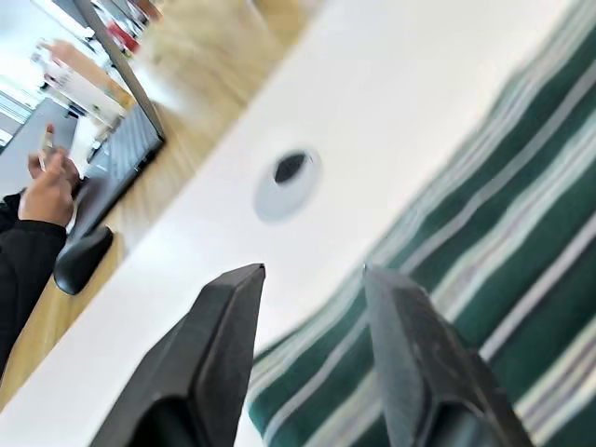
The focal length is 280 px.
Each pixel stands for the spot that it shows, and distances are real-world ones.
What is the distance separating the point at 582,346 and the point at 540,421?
0.026m

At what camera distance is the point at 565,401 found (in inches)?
3.25

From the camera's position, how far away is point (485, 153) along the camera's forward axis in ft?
0.420

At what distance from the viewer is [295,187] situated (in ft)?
0.637

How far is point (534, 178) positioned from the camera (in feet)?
0.371

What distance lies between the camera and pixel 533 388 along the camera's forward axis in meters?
0.088

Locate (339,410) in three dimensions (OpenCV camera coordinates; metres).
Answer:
(0.014, 0.070, 0.117)

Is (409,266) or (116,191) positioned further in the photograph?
(116,191)

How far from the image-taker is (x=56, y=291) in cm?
40.8

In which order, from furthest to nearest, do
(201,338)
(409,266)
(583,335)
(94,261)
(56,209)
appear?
(56,209), (94,261), (409,266), (583,335), (201,338)

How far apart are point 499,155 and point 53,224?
625 millimetres

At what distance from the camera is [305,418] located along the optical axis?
0.403 feet

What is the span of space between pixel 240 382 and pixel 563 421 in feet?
0.311

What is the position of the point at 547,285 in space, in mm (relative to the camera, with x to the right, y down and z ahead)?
(83, 15, 97)

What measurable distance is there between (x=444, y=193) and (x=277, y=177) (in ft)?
0.393

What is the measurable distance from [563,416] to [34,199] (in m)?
0.680

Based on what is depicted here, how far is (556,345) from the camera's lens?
3.51 inches

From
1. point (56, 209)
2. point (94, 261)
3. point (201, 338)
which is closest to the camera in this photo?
point (201, 338)

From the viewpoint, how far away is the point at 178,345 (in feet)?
0.199

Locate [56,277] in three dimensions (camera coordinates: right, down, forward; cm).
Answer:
(-31.5, 4.4, 35.7)

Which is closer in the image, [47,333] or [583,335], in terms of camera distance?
[583,335]

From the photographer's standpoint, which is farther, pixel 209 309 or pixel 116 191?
pixel 116 191
